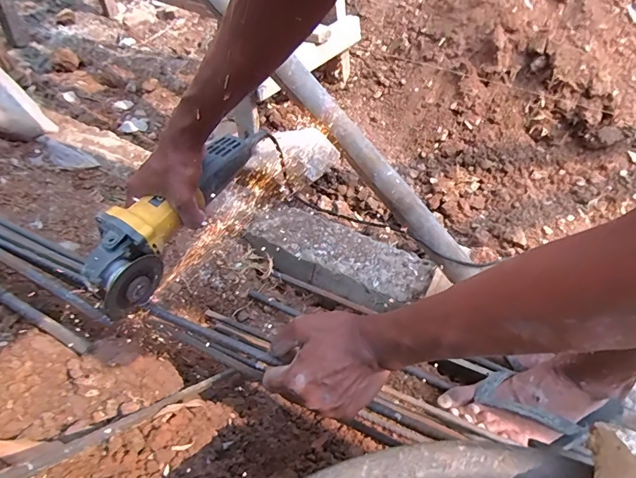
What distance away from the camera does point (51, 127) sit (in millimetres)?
1256

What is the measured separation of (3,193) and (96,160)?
14.51 inches

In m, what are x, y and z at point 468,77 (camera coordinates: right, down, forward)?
(0.438, -0.469, 1.202)

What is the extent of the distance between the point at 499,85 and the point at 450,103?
14.3 centimetres

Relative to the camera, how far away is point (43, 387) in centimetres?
39.4

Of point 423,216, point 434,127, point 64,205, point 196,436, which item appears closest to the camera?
point 196,436

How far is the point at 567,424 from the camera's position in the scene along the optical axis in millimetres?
544

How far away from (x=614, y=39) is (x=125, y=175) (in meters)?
1.438

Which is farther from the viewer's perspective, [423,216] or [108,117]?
[108,117]

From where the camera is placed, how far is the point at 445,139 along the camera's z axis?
3.912 feet

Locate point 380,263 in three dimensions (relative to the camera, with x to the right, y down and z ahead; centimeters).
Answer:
(14.6, 5.7, 95.5)

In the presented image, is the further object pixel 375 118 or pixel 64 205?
pixel 375 118

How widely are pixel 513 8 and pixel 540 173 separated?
475 mm

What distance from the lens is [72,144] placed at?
4.075ft

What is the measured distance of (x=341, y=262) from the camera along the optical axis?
37.68 inches

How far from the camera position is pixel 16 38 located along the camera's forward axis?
5.530ft

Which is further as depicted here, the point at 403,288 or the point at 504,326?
the point at 403,288

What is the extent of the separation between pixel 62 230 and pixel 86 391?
52.5 centimetres

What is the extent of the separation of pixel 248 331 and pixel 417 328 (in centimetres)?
37.8

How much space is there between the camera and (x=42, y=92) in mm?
1411

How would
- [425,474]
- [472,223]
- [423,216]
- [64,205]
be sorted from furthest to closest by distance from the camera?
1. [472,223]
2. [64,205]
3. [423,216]
4. [425,474]

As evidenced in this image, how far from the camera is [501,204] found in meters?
1.112

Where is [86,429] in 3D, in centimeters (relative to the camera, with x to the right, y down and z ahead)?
(-20.6, 17.0, 36.7)
